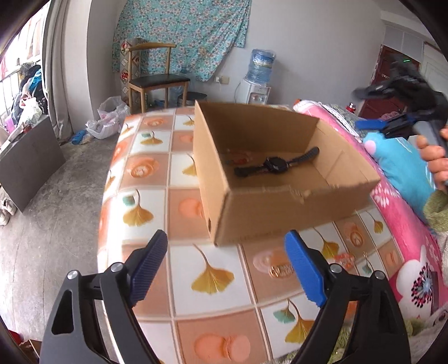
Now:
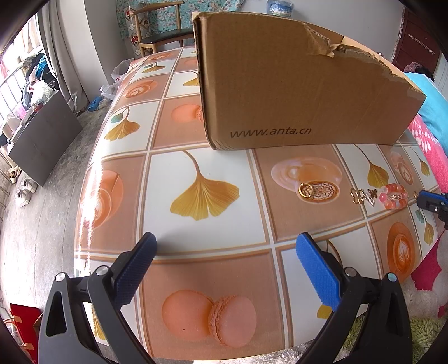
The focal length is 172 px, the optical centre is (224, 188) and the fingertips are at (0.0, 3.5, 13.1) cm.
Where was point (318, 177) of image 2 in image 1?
[283, 260]
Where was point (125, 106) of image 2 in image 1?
[133, 187]
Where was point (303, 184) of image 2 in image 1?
[273, 267]
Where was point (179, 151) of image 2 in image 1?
[191, 245]
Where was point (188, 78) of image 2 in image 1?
[186, 164]
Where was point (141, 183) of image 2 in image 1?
[166, 269]
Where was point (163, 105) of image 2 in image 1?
[170, 196]
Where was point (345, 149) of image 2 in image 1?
[306, 234]
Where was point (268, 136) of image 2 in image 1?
[251, 238]
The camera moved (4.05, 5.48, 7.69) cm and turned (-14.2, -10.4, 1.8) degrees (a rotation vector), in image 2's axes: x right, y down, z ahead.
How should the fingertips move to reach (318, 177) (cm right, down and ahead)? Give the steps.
Match in image 1: (283, 260)
Lens distortion: too large to triangulate
Depth ≈ 14.0 cm
Right of the camera ≈ 8.6 cm
Down from the camera ≈ -1.0 cm
Offset = (right, down, depth) - fingertips = (8.6, -1.0, 14.0) - (0.0, 3.5, 13.1) = (8.6, -4.5, 0.9) cm
Between the fingers? no
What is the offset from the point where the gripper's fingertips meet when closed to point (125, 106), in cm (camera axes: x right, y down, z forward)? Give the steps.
Match in image 1: (133, 187)
Lens distortion: too large to triangulate
Depth ≈ 20.0 cm
Right of the camera ≈ -14.4 cm
Down from the camera ≈ -12.0 cm
Offset = (right, down, depth) - fingertips = (-14.4, -12.0, 20.0) - (0.0, 3.5, 13.1) = (-14.4, -15.5, 6.9) cm
Between the fingers? no
